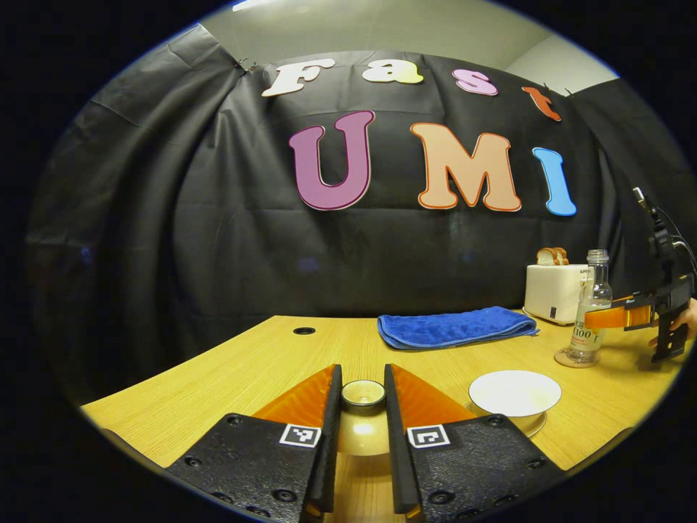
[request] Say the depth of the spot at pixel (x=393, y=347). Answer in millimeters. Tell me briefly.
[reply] About 419mm.
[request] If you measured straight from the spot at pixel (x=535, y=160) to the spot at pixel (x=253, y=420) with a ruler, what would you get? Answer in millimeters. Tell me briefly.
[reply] Close to 940mm.
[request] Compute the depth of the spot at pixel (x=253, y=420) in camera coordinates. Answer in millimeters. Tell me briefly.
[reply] Somewhere near 63mm.
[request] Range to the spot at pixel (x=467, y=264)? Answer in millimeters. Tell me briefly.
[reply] The camera is 593mm from the spot at pixel (x=467, y=264).
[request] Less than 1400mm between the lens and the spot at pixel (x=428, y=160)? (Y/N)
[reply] Y.
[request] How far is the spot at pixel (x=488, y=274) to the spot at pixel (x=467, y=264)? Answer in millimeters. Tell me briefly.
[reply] About 76mm apart.
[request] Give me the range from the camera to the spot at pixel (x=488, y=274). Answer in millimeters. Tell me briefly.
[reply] Around 584mm.
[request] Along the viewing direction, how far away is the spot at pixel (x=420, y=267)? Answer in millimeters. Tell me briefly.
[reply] 615mm.
